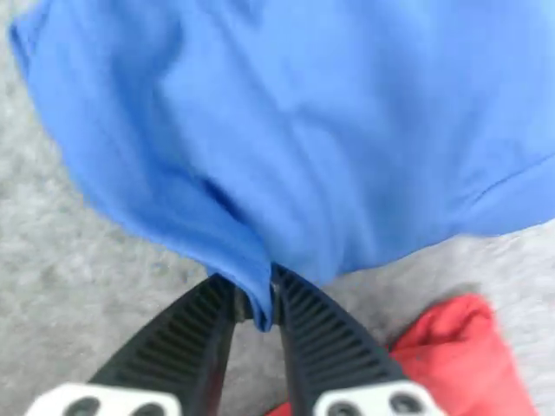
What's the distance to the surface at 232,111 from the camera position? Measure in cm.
The distance from the camera to the surface at 232,111 is 13.1 centimeters.

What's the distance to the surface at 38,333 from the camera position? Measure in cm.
The distance from the camera to the surface at 38,333 is 14.6 centimeters.

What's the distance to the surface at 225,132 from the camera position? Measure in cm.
The distance from the camera to the surface at 225,132 is 13.3 centimeters.

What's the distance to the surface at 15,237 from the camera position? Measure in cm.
The distance from the camera to the surface at 15,237 is 13.3 centimeters.

